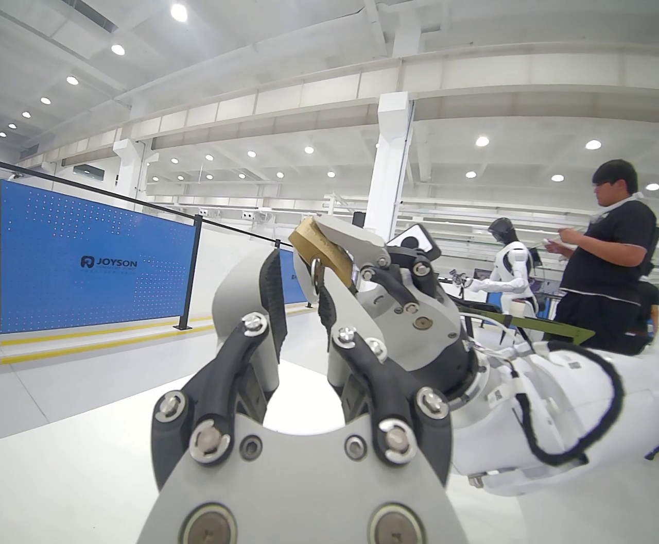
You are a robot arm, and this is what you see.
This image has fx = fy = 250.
1. Of the two, the lock @ column 319, row 251 and the spot at column 213, row 266, which one is farther back?
[a] the spot at column 213, row 266
[b] the lock @ column 319, row 251
[a]
2. what depth is the spot at column 325, row 419 at
[a] 95.3cm
[b] 45.4cm
[b]
3. More than 100cm between the camera and the spot at column 114, row 233?
[a] No
[b] Yes
[b]
4. Measure the straight-line distance from the lock @ column 319, row 251 to the spot at column 114, row 233.
[a] 450.3cm
[b] 225.5cm
[b]
5. If I'm looking through this camera, how far away is the spot at column 252, row 333?
[a] 8.9cm
[b] 38.0cm
[c] 23.4cm
[d] 14.4cm
[a]
6. Is the spot at column 66, row 269 or is the spot at column 215, row 284 the farther one from the camera?
[a] the spot at column 66, row 269
[b] the spot at column 215, row 284
[b]
